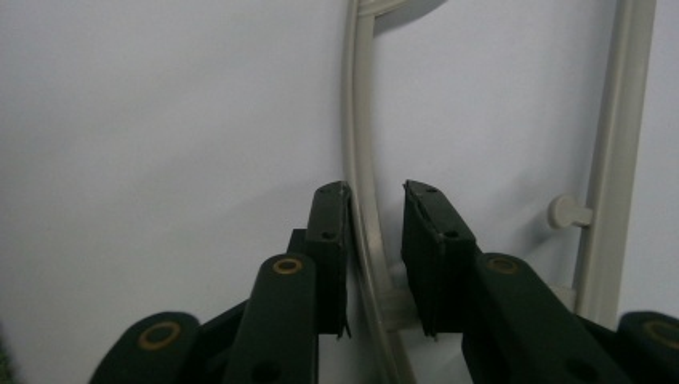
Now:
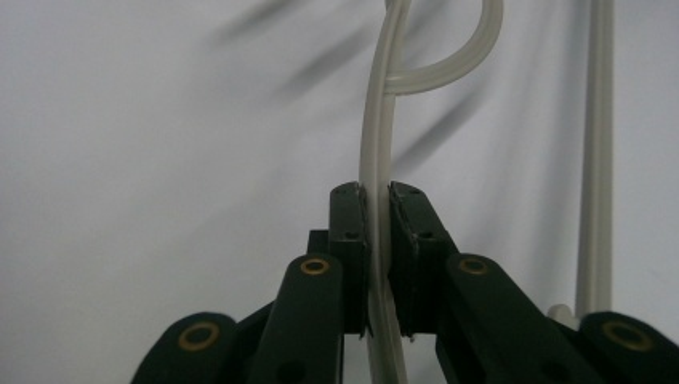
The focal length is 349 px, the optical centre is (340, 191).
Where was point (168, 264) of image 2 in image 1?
[263, 213]
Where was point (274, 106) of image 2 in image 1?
[406, 24]
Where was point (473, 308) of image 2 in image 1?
on the gripper
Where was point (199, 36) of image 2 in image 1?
out of view
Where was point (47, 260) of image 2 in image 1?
[120, 187]
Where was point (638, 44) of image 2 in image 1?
out of view
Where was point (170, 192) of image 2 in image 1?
[268, 122]
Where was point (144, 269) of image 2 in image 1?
[233, 215]
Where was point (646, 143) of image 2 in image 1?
out of view
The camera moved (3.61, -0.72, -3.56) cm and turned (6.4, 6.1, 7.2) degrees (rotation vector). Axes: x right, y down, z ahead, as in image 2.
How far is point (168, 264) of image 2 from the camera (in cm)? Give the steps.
Match in image 1: (263, 213)
Lens distortion: small
With the camera's turn undone = (263, 213) rotated by (-6.4, -6.1, -7.2) degrees = (228, 266)
Parallax in x = 228 − 168 = 60 px
Pixels from centre = 228 − 340 = -112 px
Depth = (focal length × move right − pixels from centre × move ahead) ÷ parallax = (349 × 3.61 − (-112) × (-3.56)) ÷ 60 = (1259.89 − 398.72) ÷ 60 = 861.17 ÷ 60 = 14.4 cm
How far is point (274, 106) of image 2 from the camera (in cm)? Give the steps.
Match in image 1: (406, 24)
Lens distortion: small
With the camera's turn undone = (406, 24) rotated by (-6.4, -6.1, -7.2) degrees = (348, 67)
Parallax in x = 348 − 274 = 74 px
Pixels from centre = 348 − 340 = 8 px
Depth = (focal length × move right − pixels from centre × move ahead) ÷ parallax = (349 × 3.61 − 8 × (-3.56)) ÷ 74 = (1259.89 − (-28.48)) ÷ 74 = 1288.37 ÷ 74 = 17.4 cm
